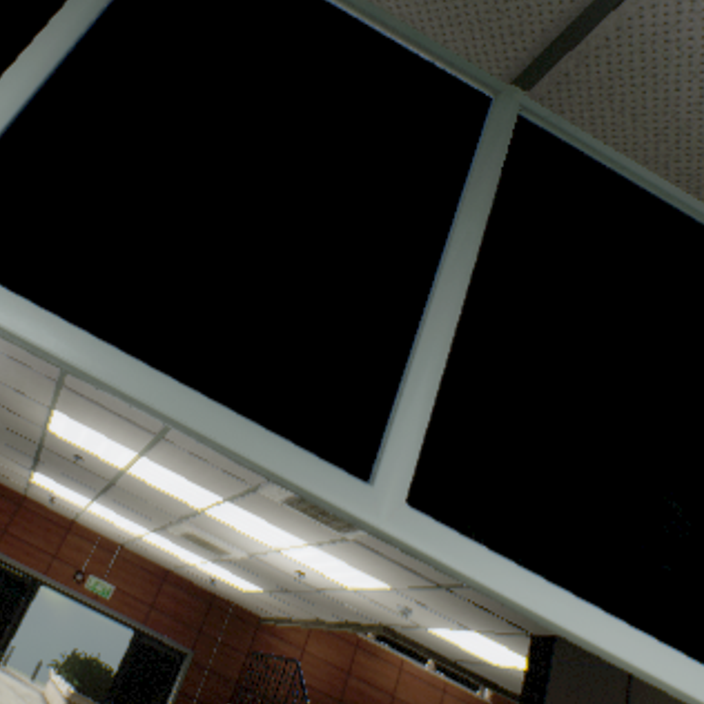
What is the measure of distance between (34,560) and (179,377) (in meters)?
13.1

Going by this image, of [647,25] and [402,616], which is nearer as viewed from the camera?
[647,25]

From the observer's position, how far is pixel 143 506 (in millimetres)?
9445

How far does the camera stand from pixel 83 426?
7.07 m

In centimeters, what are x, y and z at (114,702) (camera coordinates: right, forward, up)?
(-426, 1295, -606)

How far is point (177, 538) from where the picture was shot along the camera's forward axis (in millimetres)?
10474

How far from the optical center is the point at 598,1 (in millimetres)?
1760

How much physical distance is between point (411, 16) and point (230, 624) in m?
13.7

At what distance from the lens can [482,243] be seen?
184 centimetres

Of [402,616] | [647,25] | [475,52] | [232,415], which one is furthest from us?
[402,616]

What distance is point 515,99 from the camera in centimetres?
203

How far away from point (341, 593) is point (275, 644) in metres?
5.71

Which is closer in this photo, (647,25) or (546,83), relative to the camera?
(647,25)

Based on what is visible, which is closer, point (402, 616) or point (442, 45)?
point (442, 45)

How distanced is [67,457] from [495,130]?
798 cm

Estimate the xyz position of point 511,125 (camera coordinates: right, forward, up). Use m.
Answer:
(0.43, 1.99, 0.63)

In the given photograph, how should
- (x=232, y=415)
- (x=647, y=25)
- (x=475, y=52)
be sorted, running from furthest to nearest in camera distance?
(x=475, y=52) > (x=647, y=25) > (x=232, y=415)

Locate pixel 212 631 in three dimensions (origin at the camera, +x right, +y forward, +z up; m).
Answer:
(-2.69, 13.78, -5.07)

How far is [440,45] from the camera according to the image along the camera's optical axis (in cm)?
197

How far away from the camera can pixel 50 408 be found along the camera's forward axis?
7011 millimetres

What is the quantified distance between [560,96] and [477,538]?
1.22 meters

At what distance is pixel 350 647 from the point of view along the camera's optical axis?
14894 millimetres

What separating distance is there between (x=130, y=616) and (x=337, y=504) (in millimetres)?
13200
